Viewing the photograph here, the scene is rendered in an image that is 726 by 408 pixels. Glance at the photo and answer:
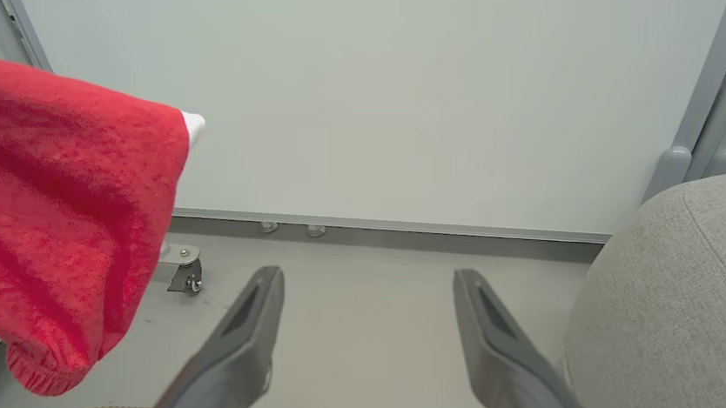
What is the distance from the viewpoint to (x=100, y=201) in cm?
19.2

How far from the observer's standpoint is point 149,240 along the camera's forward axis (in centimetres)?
20.6

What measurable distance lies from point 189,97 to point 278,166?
0.578 feet

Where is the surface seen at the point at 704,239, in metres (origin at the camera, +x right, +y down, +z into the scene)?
(0.247, 0.026, 0.309)

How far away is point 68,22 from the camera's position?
652 millimetres

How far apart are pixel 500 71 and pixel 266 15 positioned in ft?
1.06

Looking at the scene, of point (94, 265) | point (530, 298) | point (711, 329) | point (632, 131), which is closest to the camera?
point (94, 265)

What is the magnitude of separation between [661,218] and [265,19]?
52.4 centimetres

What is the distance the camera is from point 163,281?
773 mm

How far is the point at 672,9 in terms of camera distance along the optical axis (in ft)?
1.70

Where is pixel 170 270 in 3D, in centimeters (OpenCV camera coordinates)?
(-36.5, 12.5, 79.2)

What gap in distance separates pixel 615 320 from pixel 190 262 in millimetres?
618

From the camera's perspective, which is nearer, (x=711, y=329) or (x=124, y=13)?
(x=711, y=329)

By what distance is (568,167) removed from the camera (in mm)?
646

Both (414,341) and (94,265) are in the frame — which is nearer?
(94,265)

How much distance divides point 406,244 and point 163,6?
553 mm

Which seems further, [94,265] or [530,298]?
[530,298]

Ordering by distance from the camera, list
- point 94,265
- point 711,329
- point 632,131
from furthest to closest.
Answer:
point 632,131 > point 711,329 > point 94,265

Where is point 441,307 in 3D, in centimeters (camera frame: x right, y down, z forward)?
(12.8, 16.9, 68.8)

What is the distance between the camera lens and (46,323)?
17.9 cm

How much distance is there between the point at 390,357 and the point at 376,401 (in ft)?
0.24

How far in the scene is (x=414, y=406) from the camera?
0.55 m

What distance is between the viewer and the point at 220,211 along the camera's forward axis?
81.8 centimetres
